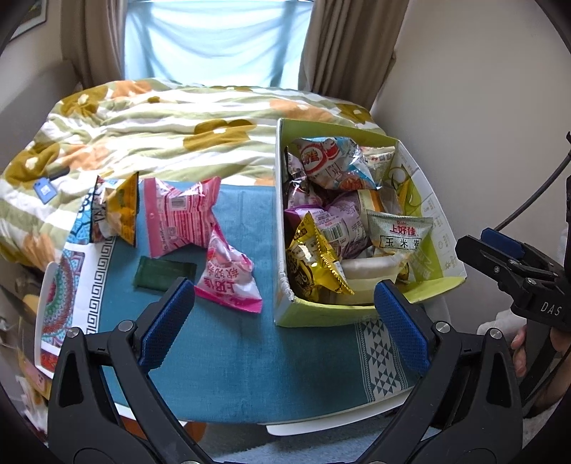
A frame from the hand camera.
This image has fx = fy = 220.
Q: How far off is the pale wrapped cake at [368, 270] from whoever took this picture? (in centimetres) Tell me briefly.
A: 24.3 cm, roughly.
Q: How far off is the yellow packet at [121, 209] from whoever took this picture? (in centimetres) Tell me briefly.
A: 25.5 cm, roughly.
Q: How far off is the surface at [202, 242] from whoever took this picture? (in centimetres) Tell me briefly.
A: 28.2 cm, roughly.
Q: How far off is the dark green bar at [164, 273] from whoever took this picture? (in centimetres) Tell me briefly.
A: 26.3 cm, roughly.
Q: How far off is the flowered quilt at [161, 136] from whoever took this picture? (in centimetres) Tell me briefly.
A: 69.0 cm, roughly.
Q: How far off is the bigger pink packet at [178, 218] from whoever took this picture? (in centimetres) Tell me briefly.
A: 25.7 cm, roughly.
Q: From the camera, how far is the small pink packet at [228, 277]? (in centimetres) Tell me briefly.
A: 24.0 cm.
